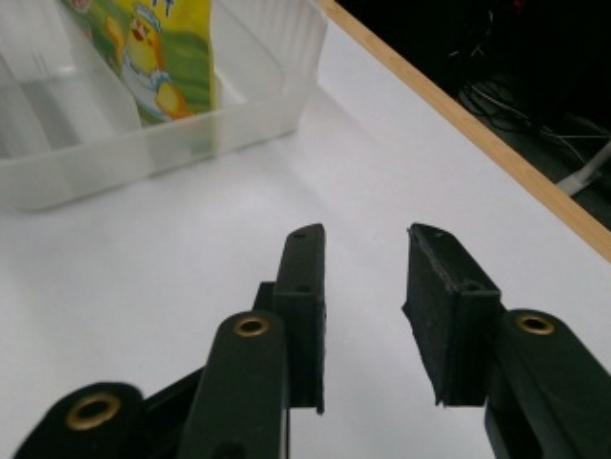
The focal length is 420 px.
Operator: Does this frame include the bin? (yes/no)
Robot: Yes.
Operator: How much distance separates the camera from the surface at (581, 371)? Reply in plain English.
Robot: 2.2 inches.
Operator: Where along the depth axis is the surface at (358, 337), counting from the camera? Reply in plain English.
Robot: The surface at (358, 337) sits about 9.8 inches away.
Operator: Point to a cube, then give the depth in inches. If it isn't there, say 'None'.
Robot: None
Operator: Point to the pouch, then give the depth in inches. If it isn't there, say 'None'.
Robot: (157, 58), 9.5 inches
